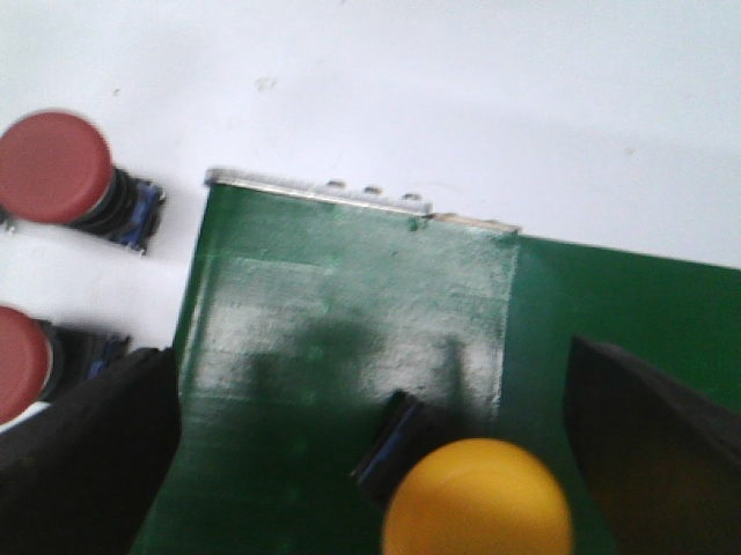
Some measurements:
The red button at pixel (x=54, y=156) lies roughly 6 inches from the fingertips.
